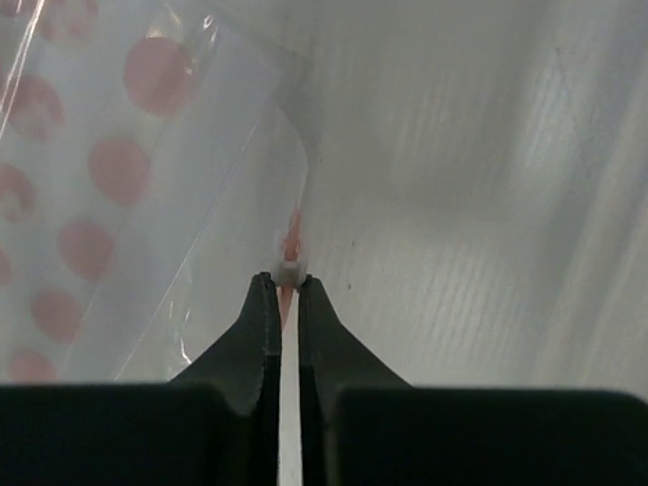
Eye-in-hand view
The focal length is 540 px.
As for the point at (116, 356) and the point at (435, 145), the farther away is the point at (116, 356).
Checking the point at (386, 159) against the point at (188, 249), the farther from the camera turns out to be the point at (188, 249).
The point at (101, 118) sits 18.6 cm from the camera.
